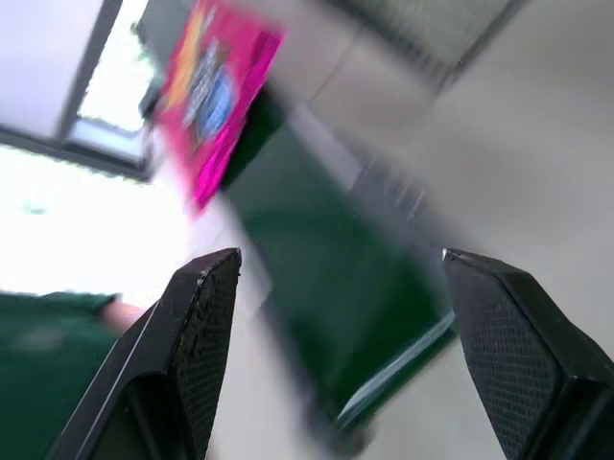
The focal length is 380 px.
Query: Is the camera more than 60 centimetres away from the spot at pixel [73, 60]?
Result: yes
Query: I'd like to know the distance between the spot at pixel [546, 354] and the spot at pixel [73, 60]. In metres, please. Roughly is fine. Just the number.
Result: 1.05
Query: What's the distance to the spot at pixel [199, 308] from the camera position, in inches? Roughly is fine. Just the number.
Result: 3
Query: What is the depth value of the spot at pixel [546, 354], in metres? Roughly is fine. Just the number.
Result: 0.06
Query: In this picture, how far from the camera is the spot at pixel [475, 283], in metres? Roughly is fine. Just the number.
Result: 0.09
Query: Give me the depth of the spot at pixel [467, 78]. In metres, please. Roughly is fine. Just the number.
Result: 0.24
